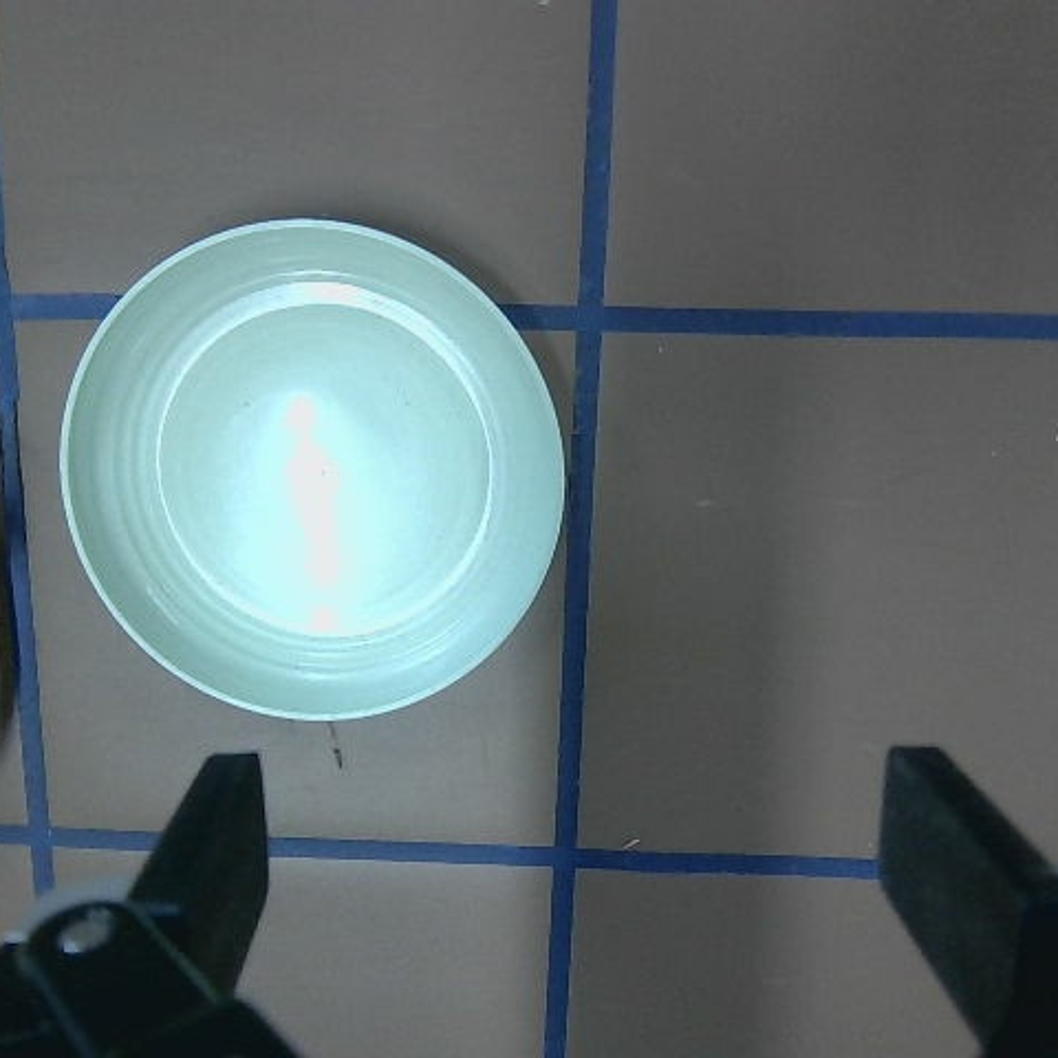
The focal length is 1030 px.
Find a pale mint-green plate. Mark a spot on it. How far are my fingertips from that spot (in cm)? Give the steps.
Where the fingertips would meet: pixel (572, 775), depth ≈ 15.9 cm
Pale mint-green plate: pixel (311, 452), depth ≈ 41.9 cm
Forward = object depth − fingertip depth = 41.9 − 15.9 = 26.0 cm
Right of the fingertips ≈ -8.7 cm
Down from the fingertips ≈ -6.8 cm
Total distance = √(forward² + right² + down²) = √(26.0² + (-8.7)² + (-6.8)²) = 28.2 cm
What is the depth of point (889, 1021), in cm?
47.4
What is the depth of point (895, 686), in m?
0.44
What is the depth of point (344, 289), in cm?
40.2
